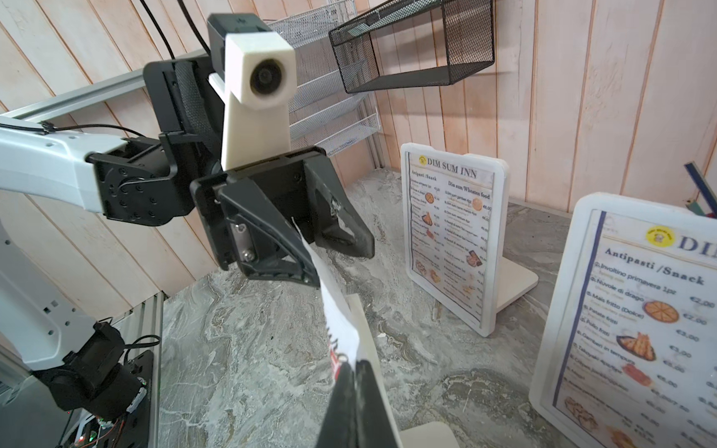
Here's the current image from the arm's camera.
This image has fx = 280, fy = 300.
> distance from the surface at (x=512, y=300) to the surface at (x=587, y=8)? [inches] No need to be exact. Digits only.
16
> Tell me whether the surface at (x=439, y=436) is closer to the camera than the surface at (x=525, y=123). Reply YES or NO.
YES
> Distance of the surface at (x=512, y=300) from the lens? [inches] No need to be exact. Digits only.
15
> Tell me the distance from the camera to the surface at (x=587, y=8). [inches] No need to be exact. Digits only.
15
> I need the actual distance from the surface at (x=110, y=57) to the surface at (x=414, y=157), not the on-screen one. [inches] No need to be exact. Digits only.
26
> What's the distance from my viewpoint to the surface at (x=414, y=157)? [inches] No need to be exact. Digits only.
14
> Less than 6 inches between the lens and the surface at (x=486, y=373)? Reply YES or NO.
NO
> Distance of the surface at (x=439, y=436) relative to the surface at (x=486, y=373)? [inches] No need to be exact. Digits only.
4
